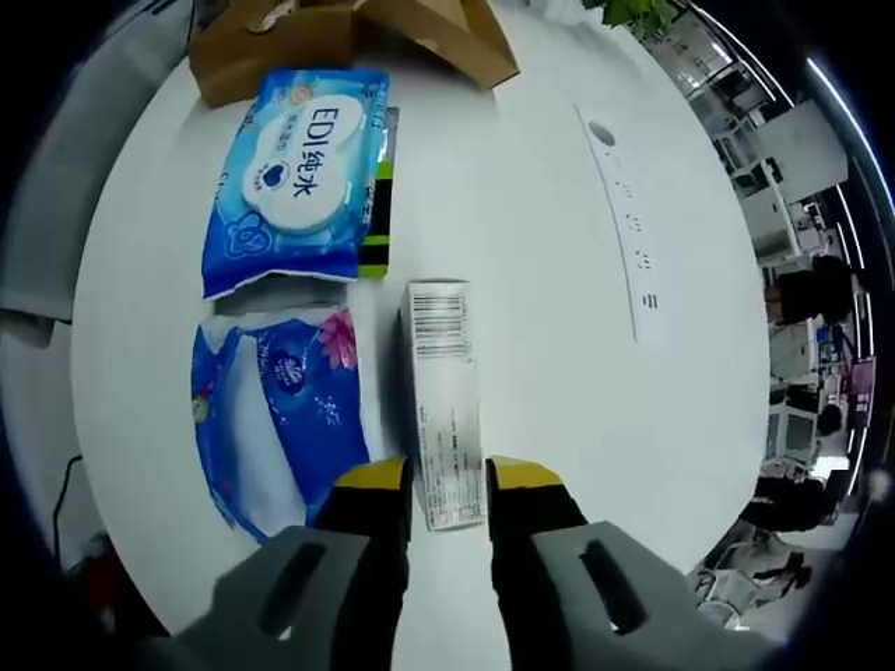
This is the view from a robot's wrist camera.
1. Not the length, the width: how wide is the small carton located at (439, 352) in centimeters?
2.8 cm
